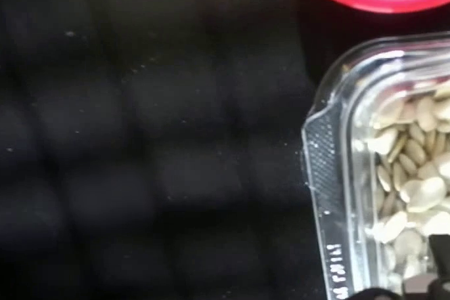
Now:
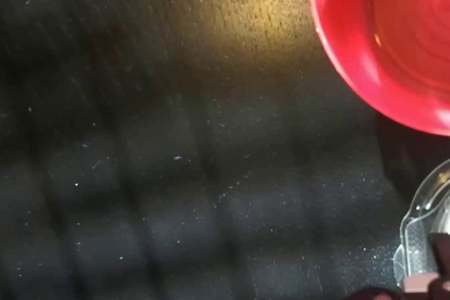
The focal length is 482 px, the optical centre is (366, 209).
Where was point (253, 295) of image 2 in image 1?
[166, 193]
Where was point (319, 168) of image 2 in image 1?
[235, 52]
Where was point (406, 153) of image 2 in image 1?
[330, 39]
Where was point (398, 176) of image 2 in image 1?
[321, 64]
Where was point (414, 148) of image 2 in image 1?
[338, 33]
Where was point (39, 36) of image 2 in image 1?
out of view
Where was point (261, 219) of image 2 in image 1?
[171, 109]
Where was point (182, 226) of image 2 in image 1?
[81, 115]
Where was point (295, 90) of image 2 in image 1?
out of view
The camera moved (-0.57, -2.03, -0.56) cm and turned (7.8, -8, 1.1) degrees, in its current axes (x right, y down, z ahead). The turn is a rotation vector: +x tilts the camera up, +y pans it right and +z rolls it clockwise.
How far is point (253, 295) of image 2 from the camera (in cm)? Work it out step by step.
In image 1: (166, 193)
Lens distortion: small
With the camera's turn undone = (166, 193) rotated by (-7.8, 8, -1.1) degrees = (241, 261)
Parallax in y = 261 - 295 = -34 px
Pixels from centre = 261 - 209 = 52 px
Depth = (focal length * move down - pixels from centre * move ahead) / parallax = (482 * (-2.03) - 52 * (-0.56)) / (-34) = (-978.46 - (-29.12)) / (-34) = -949.34 / (-34) = 27.9 cm
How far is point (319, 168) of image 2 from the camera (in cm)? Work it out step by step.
In image 1: (235, 52)
Lens distortion: small
With the camera's turn undone = (235, 52) rotated by (-7.8, 8, -1.1) degrees = (306, 127)
Parallax in y = 127 - 168 = -41 px
Pixels from centre = 127 - 209 = -82 px
Depth = (focal length * move down - pixels from centre * move ahead) / parallax = (482 * (-2.03) - (-82) * (-0.56)) / (-41) = (-978.46 - 45.92) / (-41) = -1024.38 / (-41) = 25.0 cm
